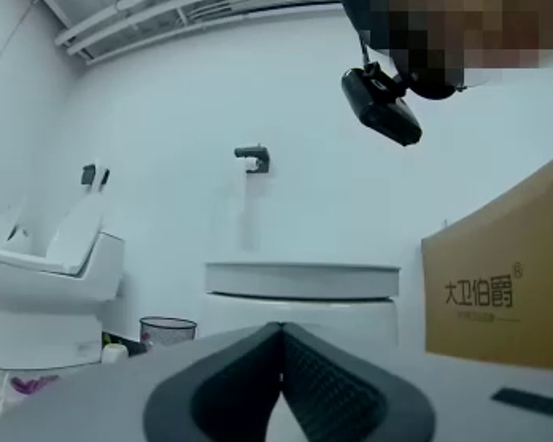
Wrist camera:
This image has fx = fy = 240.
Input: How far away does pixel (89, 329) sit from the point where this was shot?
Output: Around 34.3 in.
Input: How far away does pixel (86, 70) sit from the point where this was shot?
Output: Around 76.9 in.
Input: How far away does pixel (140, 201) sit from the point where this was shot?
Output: Around 51.5 in.
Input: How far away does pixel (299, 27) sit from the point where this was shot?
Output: Around 59.4 in.
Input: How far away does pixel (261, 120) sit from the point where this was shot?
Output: Around 51.6 in.
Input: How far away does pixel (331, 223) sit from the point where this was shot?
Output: Around 42.8 in.
